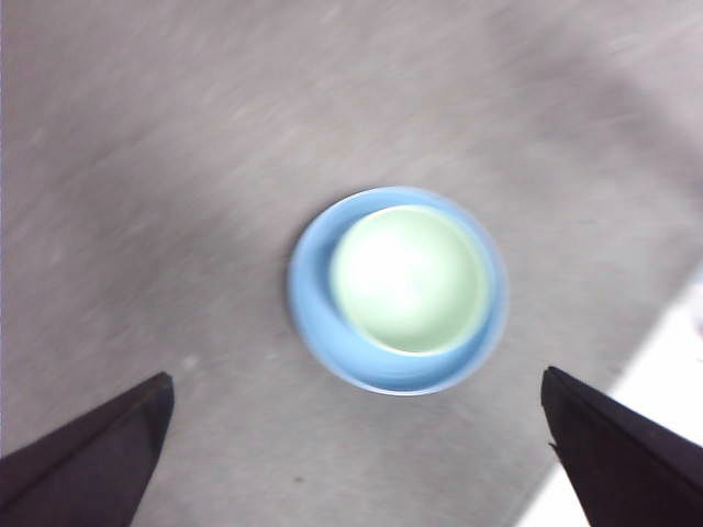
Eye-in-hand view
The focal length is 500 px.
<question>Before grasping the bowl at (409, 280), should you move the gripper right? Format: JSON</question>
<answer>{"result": true}</answer>
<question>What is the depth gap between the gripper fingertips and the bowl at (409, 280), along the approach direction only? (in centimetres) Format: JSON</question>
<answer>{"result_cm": 34.8}</answer>
